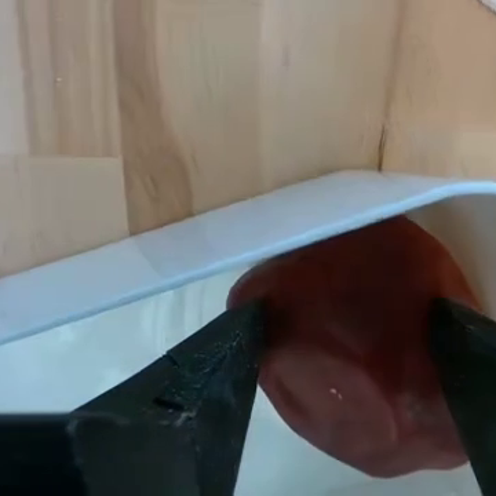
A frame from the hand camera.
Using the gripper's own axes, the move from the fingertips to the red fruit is 3mm left, 7mm down and 12mm back.
